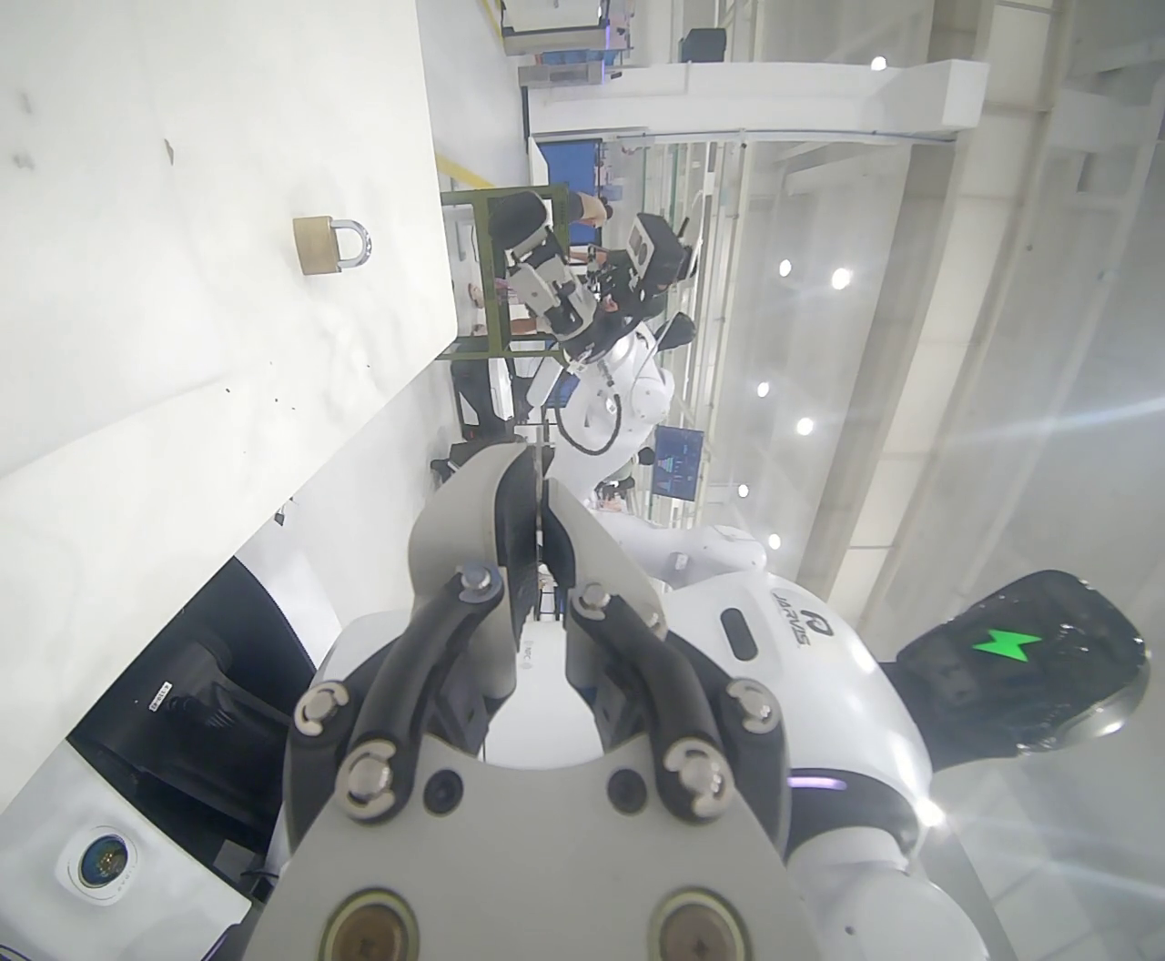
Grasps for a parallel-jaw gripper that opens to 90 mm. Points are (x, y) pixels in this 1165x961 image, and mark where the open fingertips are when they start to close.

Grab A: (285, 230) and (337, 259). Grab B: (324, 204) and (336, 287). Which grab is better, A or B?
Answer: B

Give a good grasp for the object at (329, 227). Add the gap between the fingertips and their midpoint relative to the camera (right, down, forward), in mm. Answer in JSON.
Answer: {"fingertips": [[324, 210], [336, 280]], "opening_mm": 59, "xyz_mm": [-202, -220, 390]}

